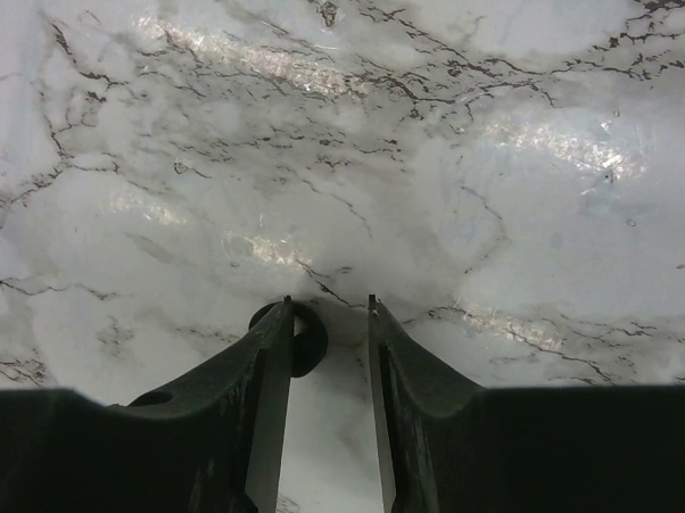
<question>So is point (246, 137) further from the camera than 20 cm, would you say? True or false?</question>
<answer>false</answer>
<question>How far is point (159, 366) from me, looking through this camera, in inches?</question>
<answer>Roughly 6.8 in.</answer>
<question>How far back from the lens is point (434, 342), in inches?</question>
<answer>6.1 in.</answer>
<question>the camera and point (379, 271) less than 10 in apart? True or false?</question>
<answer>true</answer>
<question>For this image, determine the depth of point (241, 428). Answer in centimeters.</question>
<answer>I'd say 8.1 cm.</answer>
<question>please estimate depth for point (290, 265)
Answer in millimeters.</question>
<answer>That's 156 mm.</answer>
